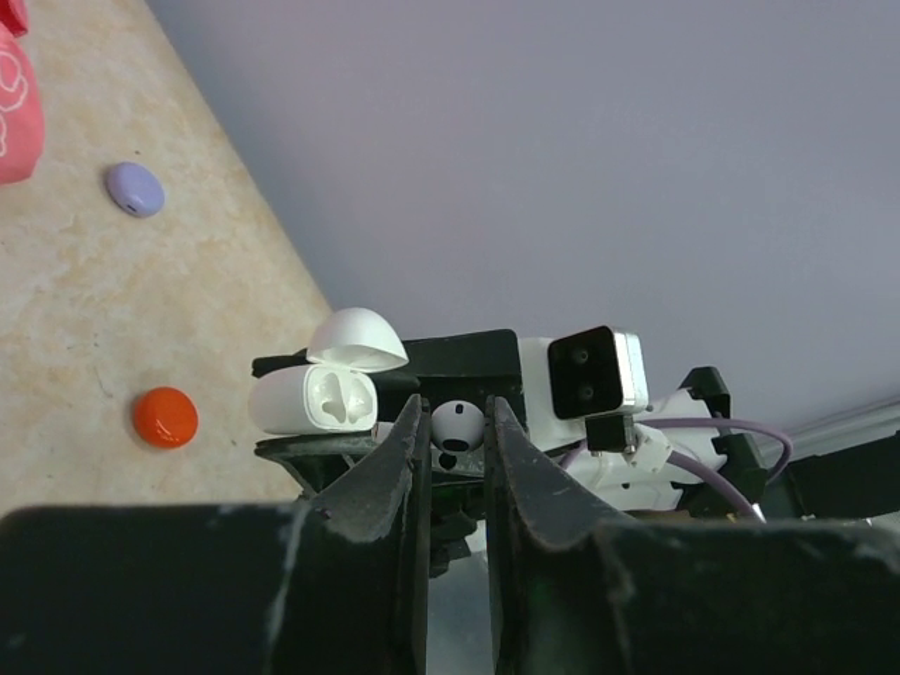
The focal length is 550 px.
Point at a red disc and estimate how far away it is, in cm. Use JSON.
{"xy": [163, 416], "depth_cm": 41.3}
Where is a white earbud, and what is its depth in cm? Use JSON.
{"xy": [460, 426], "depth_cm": 14.4}
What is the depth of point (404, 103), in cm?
67.8
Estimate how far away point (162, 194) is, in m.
0.507
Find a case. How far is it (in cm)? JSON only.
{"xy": [321, 398], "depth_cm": 16.9}
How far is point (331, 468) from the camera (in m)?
0.226
